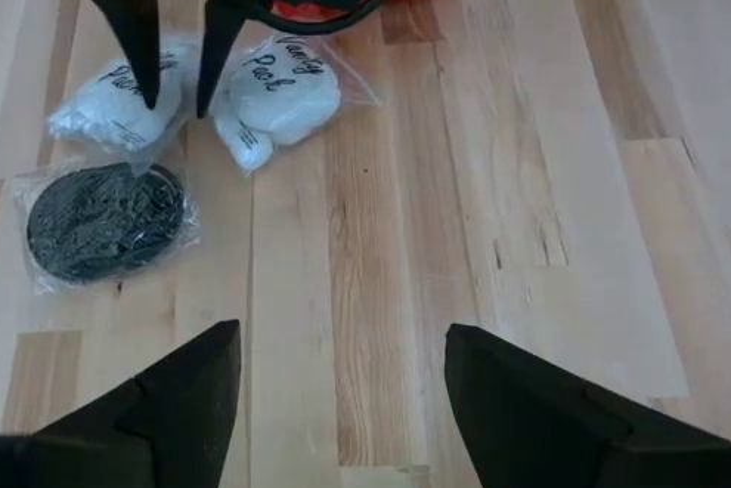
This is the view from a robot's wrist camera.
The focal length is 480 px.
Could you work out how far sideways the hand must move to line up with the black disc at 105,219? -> 12.2 cm to the left
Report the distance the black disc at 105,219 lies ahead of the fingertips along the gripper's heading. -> Approx. 17.3 cm
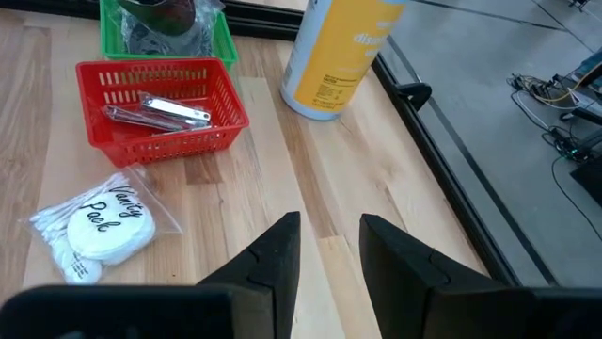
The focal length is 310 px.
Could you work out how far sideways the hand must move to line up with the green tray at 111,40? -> 23.5 cm to the left
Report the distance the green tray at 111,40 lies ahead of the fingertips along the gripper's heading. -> Approx. 29.2 cm
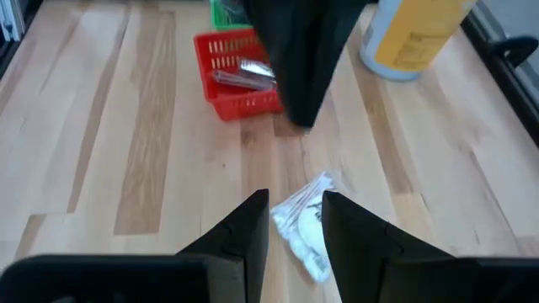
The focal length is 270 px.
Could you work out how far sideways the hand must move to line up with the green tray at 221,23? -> 7.8 cm to the left
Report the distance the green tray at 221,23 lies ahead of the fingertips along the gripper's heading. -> Approx. 32.8 cm
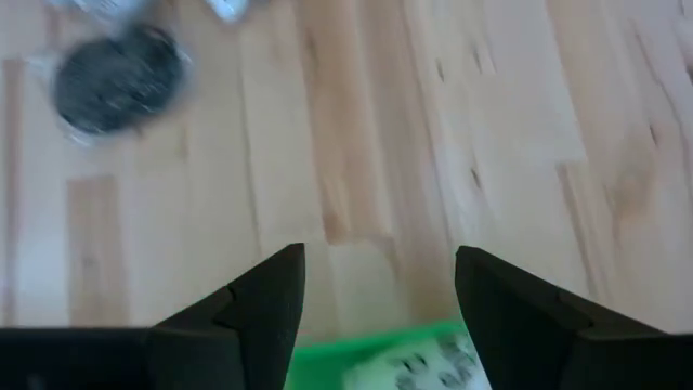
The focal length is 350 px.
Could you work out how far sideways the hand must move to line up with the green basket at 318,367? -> 2.8 cm to the left
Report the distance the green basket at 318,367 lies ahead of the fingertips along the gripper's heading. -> Approx. 6.9 cm
